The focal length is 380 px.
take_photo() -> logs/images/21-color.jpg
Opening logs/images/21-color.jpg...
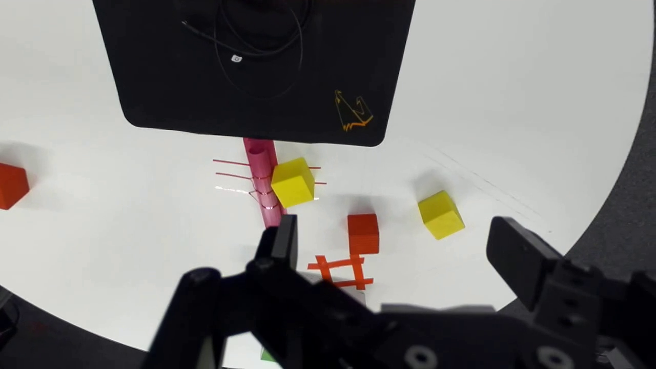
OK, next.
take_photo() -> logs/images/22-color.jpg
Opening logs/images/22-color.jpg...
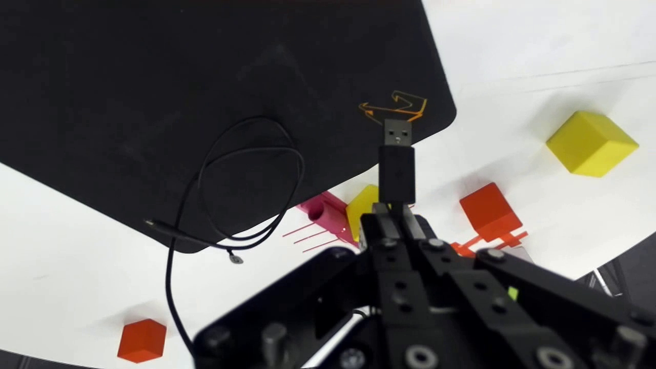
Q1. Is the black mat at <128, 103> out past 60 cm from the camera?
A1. no

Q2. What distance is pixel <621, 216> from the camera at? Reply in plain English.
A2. Its depth is about 60.9 cm.

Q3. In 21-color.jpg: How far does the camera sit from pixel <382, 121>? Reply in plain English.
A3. It's 51.9 cm away.

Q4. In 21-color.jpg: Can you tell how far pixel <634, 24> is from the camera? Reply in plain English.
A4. Close to 43.9 cm.

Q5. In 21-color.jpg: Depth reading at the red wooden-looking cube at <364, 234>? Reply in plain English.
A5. Estimated at 59.9 cm.

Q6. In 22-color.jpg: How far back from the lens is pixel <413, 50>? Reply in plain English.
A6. Roughly 31.4 cm from the viewpoint.

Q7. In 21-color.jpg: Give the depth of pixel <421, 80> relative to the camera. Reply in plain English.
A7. Its depth is about 48.3 cm.

